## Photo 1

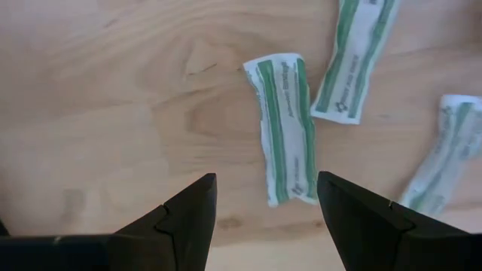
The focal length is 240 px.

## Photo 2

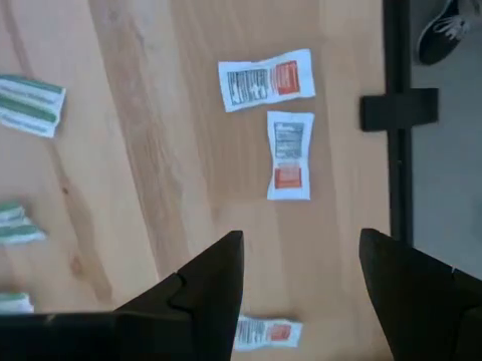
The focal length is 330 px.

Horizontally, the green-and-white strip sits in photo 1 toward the right.
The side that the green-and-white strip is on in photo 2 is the left.
